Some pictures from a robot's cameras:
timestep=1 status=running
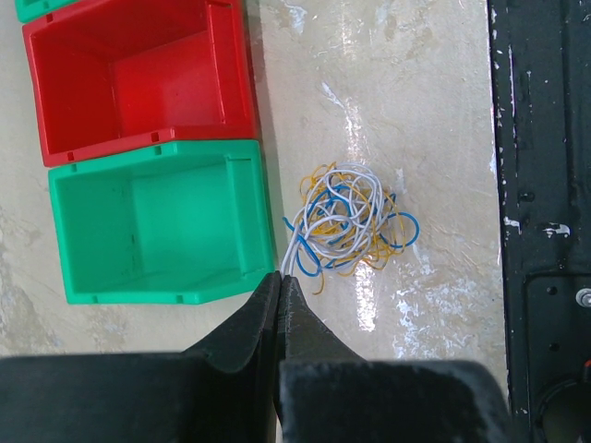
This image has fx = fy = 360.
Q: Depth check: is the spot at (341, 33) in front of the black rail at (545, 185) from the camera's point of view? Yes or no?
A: no
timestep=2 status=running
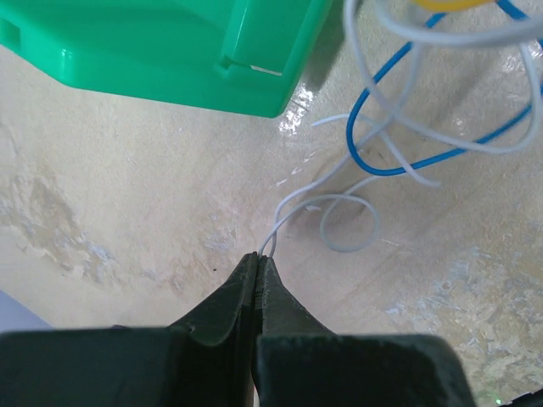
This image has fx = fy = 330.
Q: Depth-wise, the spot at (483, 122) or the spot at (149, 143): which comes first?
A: the spot at (483, 122)
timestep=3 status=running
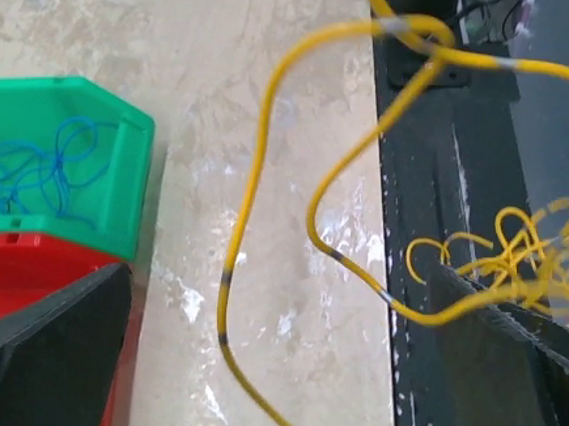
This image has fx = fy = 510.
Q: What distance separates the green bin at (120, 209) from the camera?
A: 36.0 cm
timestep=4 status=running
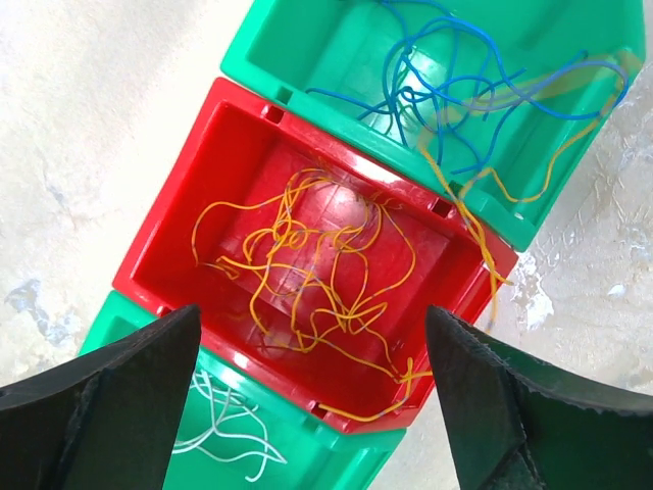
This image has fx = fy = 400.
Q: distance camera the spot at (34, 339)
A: 30.0 cm
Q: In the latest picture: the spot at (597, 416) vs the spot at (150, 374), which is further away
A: the spot at (150, 374)
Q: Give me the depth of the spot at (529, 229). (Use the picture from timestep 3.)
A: 37.2 cm
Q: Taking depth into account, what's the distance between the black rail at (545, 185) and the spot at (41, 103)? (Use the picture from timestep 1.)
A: 39.7 cm
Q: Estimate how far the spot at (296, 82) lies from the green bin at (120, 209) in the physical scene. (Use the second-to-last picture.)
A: 19.2 cm
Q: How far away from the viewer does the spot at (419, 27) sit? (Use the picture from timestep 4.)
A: 24.5 cm
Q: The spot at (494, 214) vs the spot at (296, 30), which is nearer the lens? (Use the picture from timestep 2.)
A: the spot at (296, 30)
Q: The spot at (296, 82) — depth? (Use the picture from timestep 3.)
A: 45.1 cm
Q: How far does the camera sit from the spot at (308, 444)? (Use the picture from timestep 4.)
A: 27.4 cm
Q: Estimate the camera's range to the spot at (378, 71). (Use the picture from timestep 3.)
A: 45.0 cm
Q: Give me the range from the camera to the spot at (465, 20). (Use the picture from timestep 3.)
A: 46.8 cm
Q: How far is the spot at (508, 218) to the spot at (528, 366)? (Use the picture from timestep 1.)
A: 11.0 cm
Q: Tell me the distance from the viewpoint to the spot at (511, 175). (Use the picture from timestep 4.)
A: 23.3 cm
